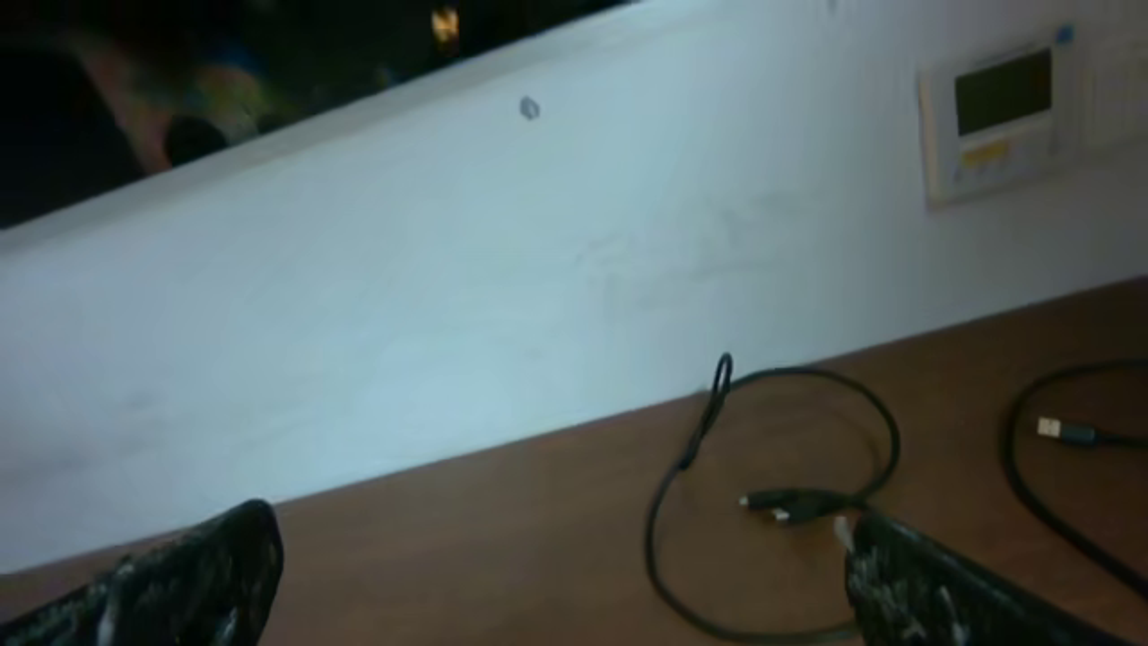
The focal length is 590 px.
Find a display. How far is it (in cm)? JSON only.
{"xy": [1005, 99], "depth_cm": 51.8}
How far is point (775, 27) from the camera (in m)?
0.510
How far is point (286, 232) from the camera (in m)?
0.588
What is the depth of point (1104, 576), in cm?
33.0
